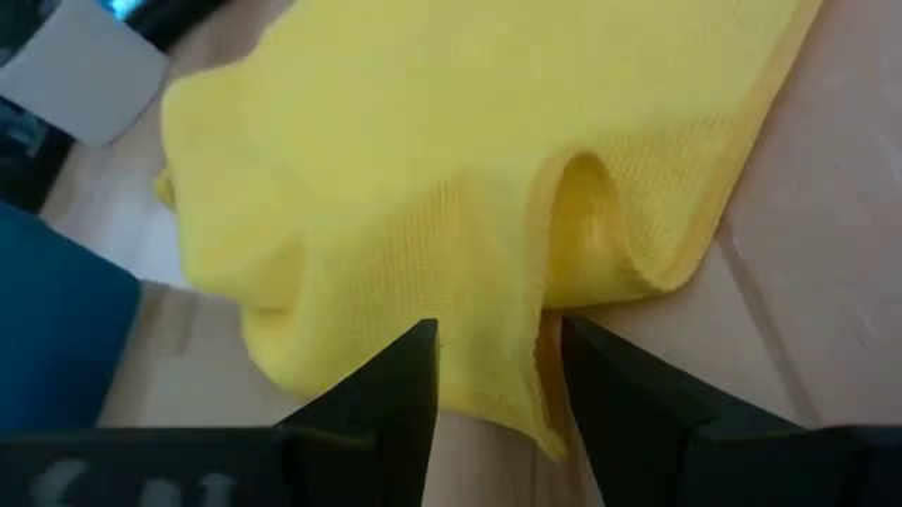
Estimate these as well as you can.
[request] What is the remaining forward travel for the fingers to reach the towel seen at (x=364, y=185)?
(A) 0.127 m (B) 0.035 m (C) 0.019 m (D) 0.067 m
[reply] D
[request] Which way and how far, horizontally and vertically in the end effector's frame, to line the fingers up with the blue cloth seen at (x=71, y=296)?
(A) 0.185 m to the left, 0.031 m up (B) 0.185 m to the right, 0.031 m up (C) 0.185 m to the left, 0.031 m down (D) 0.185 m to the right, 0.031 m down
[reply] C
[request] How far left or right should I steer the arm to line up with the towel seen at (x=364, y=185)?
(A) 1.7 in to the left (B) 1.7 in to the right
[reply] A
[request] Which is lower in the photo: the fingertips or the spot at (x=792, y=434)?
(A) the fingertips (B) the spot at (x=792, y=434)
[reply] B
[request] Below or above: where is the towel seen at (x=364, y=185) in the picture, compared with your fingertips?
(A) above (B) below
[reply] A
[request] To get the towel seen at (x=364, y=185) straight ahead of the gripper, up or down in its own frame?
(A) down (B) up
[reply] B
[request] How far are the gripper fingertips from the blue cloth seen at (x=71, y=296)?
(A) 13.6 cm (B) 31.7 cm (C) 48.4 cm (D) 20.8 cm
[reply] D
